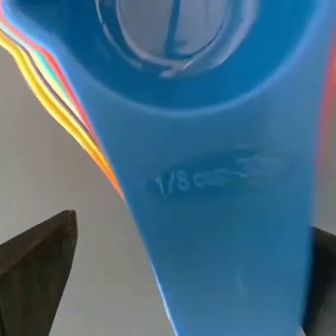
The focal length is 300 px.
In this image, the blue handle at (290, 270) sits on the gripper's right.
